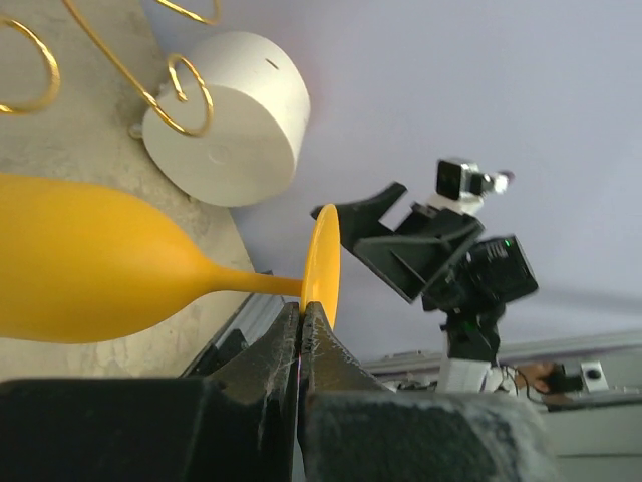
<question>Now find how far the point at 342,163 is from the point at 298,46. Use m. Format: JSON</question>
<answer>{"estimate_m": 0.226}</answer>
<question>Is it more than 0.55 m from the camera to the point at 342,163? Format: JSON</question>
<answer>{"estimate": true}</answer>
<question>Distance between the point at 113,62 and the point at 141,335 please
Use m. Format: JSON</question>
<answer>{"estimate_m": 0.422}</answer>
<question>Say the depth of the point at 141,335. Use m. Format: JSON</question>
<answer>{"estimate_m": 0.567}</answer>
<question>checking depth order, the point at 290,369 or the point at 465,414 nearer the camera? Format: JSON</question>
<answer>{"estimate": "point at 465,414"}</answer>
